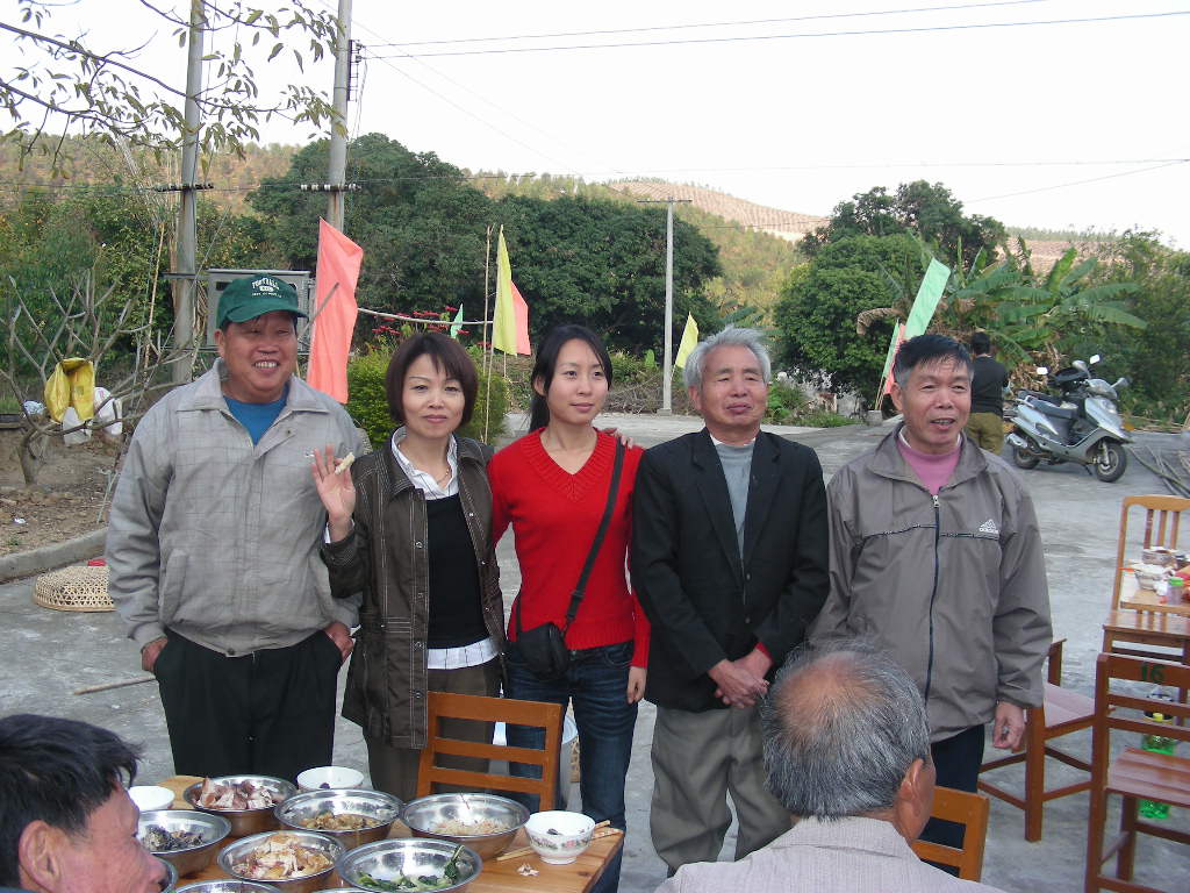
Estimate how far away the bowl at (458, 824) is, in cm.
224.5
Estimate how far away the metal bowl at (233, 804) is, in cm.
231.4
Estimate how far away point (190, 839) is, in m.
2.097
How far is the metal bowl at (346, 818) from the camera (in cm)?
224.5
